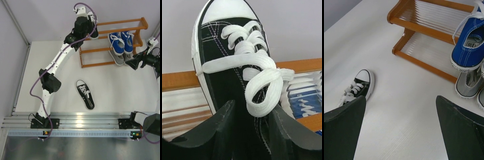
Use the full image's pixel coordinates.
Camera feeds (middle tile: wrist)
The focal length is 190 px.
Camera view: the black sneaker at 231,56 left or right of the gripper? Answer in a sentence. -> The side of the gripper that the black sneaker at 231,56 is on is the left.
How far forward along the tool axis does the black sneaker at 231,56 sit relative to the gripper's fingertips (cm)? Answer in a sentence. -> The black sneaker at 231,56 lies ahead of the gripper tips, along the gripper axis, by 3.3cm.
